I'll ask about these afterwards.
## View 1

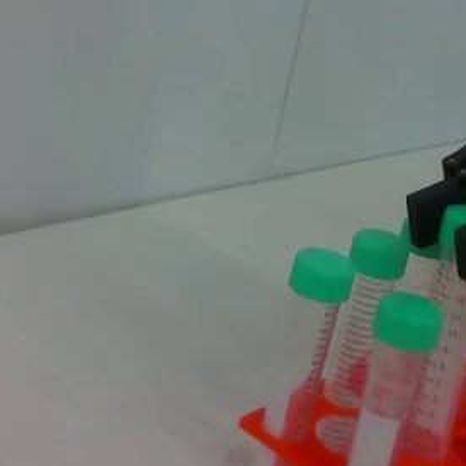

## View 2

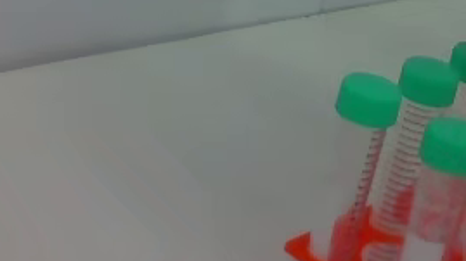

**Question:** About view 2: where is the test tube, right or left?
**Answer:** right

